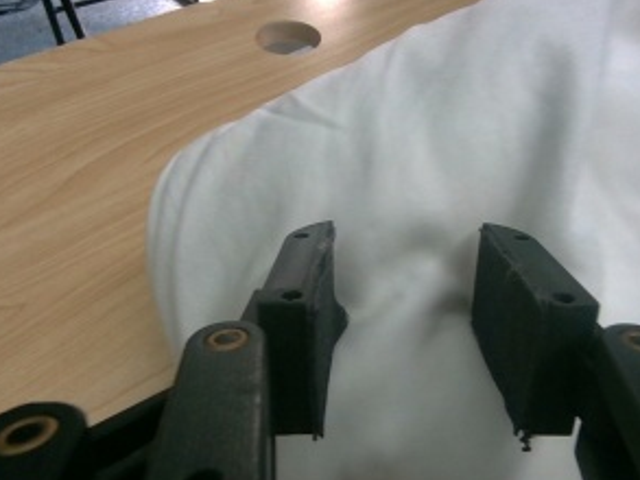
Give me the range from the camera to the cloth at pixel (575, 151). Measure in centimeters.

12.1 cm

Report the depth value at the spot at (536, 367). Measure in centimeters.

7.4 cm

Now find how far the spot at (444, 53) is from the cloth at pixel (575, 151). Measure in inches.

2.4 in

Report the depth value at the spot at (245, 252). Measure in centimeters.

14.9 cm

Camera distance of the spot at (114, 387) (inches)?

7.6 in

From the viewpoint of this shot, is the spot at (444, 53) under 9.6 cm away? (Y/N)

N

